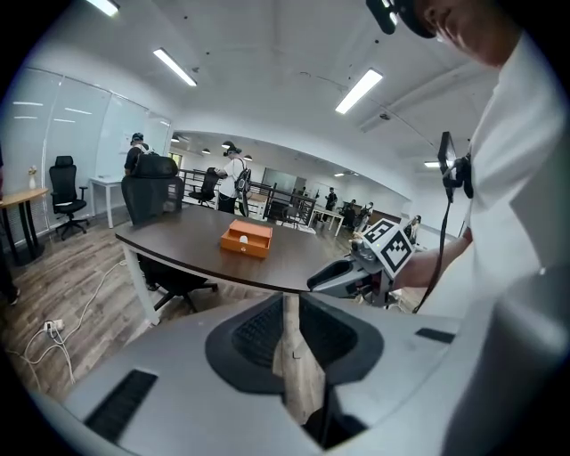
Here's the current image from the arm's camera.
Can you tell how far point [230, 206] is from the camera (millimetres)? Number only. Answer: 2281
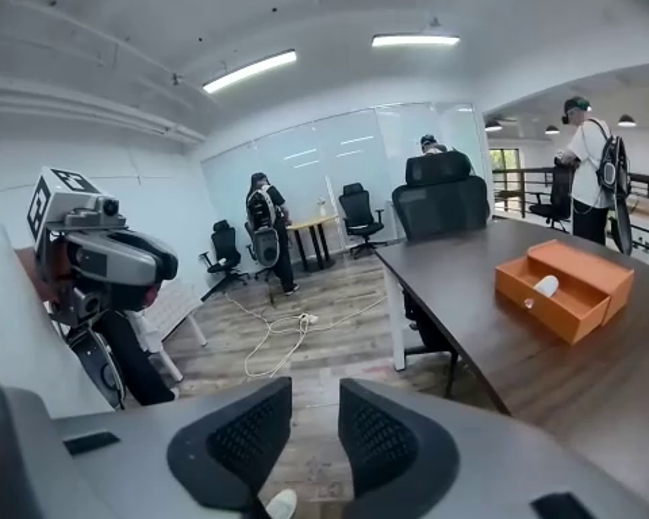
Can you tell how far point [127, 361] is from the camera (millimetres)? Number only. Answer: 902
